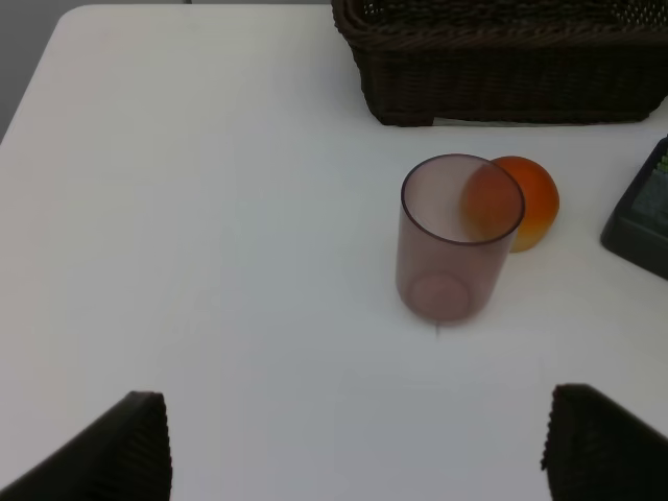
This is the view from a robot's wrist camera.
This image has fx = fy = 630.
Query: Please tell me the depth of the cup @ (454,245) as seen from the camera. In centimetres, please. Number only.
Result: 34.3
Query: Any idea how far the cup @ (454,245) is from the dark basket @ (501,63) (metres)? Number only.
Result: 0.187
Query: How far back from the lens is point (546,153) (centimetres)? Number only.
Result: 51.7
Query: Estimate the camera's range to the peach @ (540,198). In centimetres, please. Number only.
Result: 43.9
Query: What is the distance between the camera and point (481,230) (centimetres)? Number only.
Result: 40.5
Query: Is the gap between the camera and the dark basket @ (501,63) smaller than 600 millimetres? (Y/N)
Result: Y.
